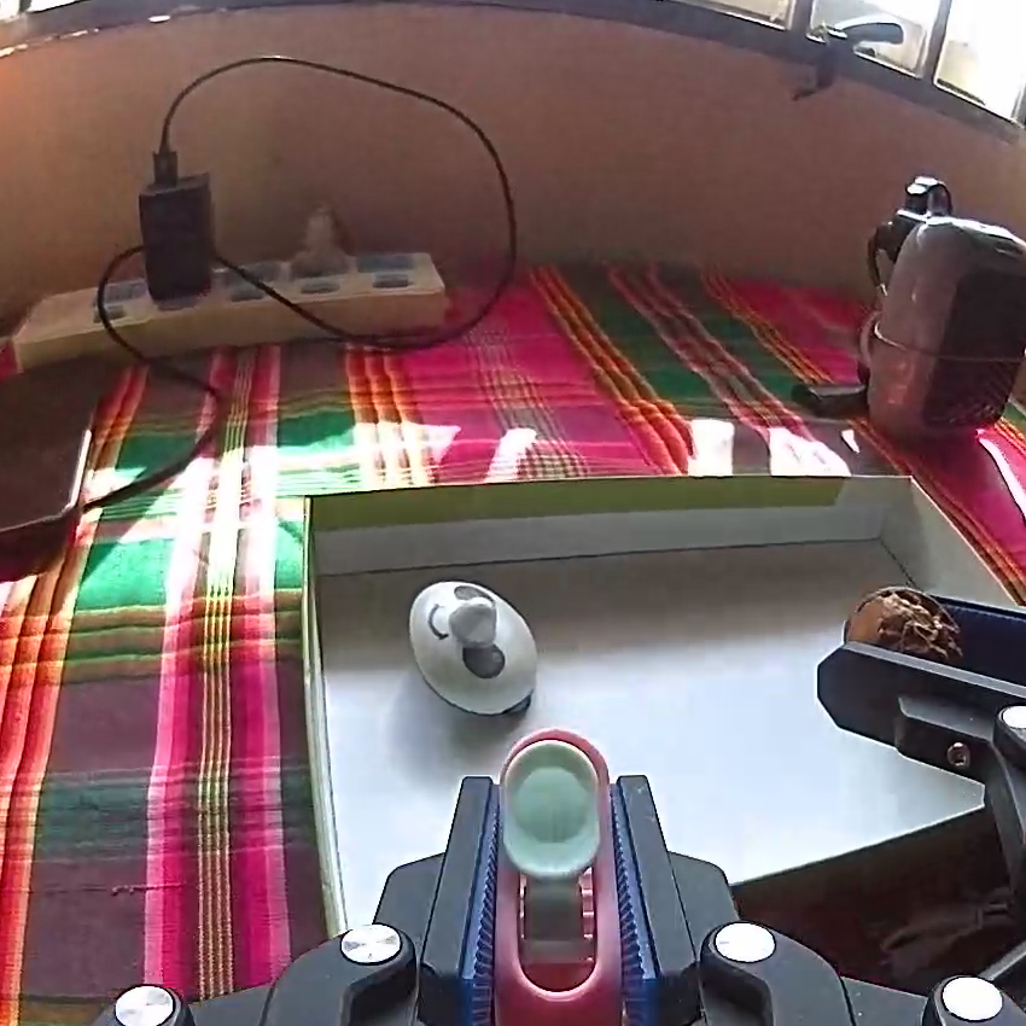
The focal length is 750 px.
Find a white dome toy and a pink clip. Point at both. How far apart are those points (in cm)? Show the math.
White dome toy: pixel (473, 642), depth ~ 20.9 cm
Pink clip: pixel (540, 1018), depth ~ 9.1 cm
Offset across the image ~ 5.1 cm
Depth offset = 20.9 - 9.1 = 11.8 cm
Total distance = sqrt(offset across the image**2 + depth offset**2) = sqrt(5.1**2 + 11.8**2) = 12.9 cm
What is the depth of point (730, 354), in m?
0.437
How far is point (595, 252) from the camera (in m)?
0.514
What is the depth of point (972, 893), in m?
0.184
